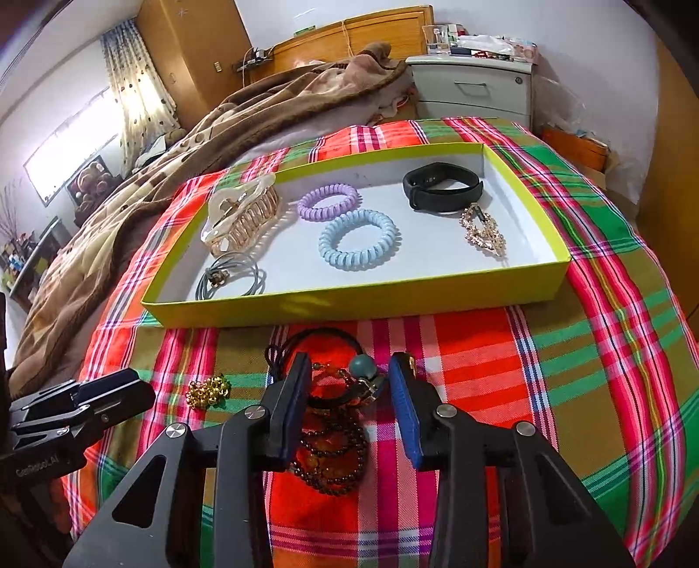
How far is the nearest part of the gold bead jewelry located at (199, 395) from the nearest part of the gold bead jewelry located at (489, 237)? 6.8 inches
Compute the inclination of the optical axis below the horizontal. 49°
